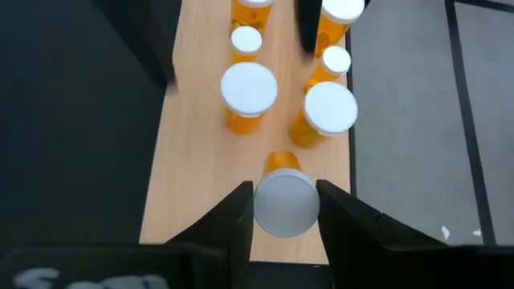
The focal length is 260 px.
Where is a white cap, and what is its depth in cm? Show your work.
Position in the image: (286, 197)
Edges: (286, 168), (286, 237)
Size in the image = 237 − 168 = 69 px
Real size ≈ 2.7 cm
Distance = focal length × real size ÷ size in the image = 260 × 2.7 ÷ 69 = 10.2 cm
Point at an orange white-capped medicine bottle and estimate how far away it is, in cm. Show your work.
Position in the image: (325, 119)
Edges: (303, 106), (347, 129)
Size in the image = √((347 − 303)² + (129 − 106)²) = 50 px
Real size ≈ 3.9 cm
Distance = focal length × real size ÷ size in the image = 260 × 3.9 ÷ 50 = 20.3 cm
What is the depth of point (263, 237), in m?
0.240
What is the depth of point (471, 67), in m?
1.504
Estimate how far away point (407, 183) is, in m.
1.253
